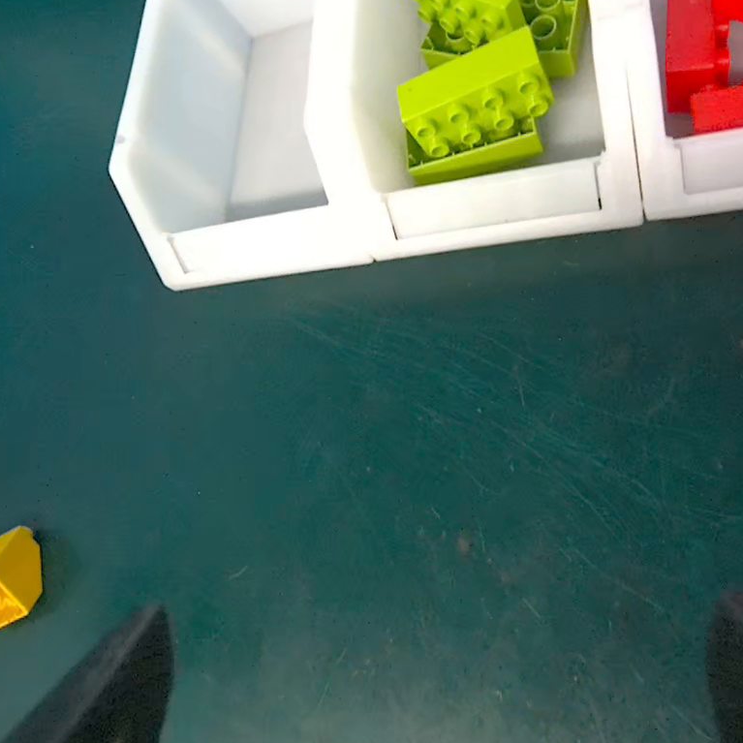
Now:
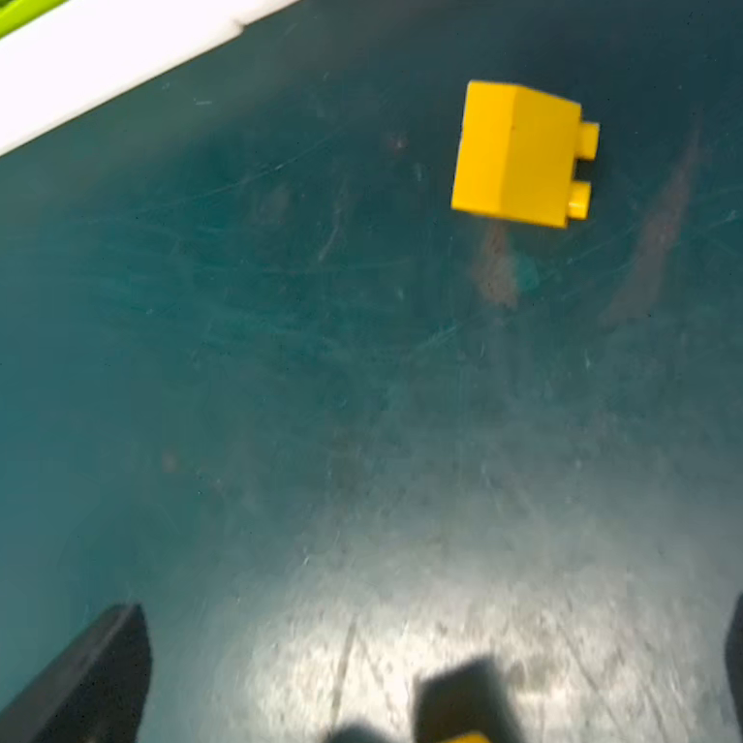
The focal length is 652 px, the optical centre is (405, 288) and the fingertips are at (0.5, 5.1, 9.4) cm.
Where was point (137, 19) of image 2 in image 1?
[577, 193]
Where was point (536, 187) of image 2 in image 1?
out of view
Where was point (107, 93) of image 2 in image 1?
[517, 236]
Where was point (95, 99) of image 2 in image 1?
[505, 238]
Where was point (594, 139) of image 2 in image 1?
out of view
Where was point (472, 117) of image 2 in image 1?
out of view
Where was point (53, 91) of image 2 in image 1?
[478, 223]
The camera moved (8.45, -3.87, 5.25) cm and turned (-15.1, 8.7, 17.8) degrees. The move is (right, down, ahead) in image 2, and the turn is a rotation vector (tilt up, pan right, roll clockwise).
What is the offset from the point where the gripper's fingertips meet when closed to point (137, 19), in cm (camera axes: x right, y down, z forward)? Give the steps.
Same point in image 1: (577, 193)
Lens distortion: small
Without the rotation = (577, 193) rotated by (15.1, -8.7, -17.8) degrees = (419, -24)
Parallax in x = 419 - 137 = 282 px
Pixels from centre = 419 - 405 = 14 px
Depth = (focal length · move right - pixels from centre · move ahead) / parallax = (652 · 8.45 - 14 · 5.25) / 282 = (5509.4 - 73.5) / 282 = 5435.9 / 282 = 19.3 cm
Right of the camera ≈ -8.0 cm
Down from the camera ≈ -7.4 cm
Offset = (right, down, depth) - fingertips = (-8.0, -7.4, 19.3) - (0.5, 5.1, 9.4) = (-8.5, -12.5, 9.9) cm
Between the fingers? no
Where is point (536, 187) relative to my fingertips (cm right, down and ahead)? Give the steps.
Same point in image 1: out of view, so can't triangulate
Depth by eye ≈ 17.6 cm
Right of the camera ≈ 3.5 cm
Down from the camera ≈ -2.5 cm
Offset = (right, down, depth) - fingertips = (3.5, -2.5, 17.6) - (0.5, 5.1, 9.4) = (3.0, -7.6, 8.2) cm
Between the fingers? no
